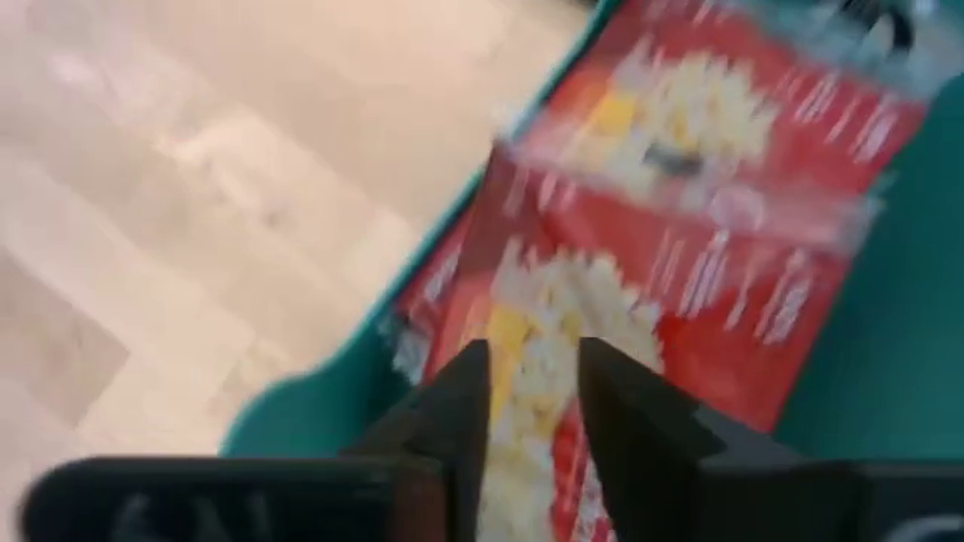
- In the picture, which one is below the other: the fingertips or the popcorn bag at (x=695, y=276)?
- the fingertips
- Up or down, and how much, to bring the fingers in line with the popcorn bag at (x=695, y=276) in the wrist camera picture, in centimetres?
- 0.9 cm up
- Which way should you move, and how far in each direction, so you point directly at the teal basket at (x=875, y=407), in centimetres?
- 14.6 cm to the right, then 6.2 cm down
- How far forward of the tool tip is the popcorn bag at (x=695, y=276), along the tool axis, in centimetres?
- 2.7 cm
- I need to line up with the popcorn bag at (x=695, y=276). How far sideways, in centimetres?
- 4.6 cm to the right
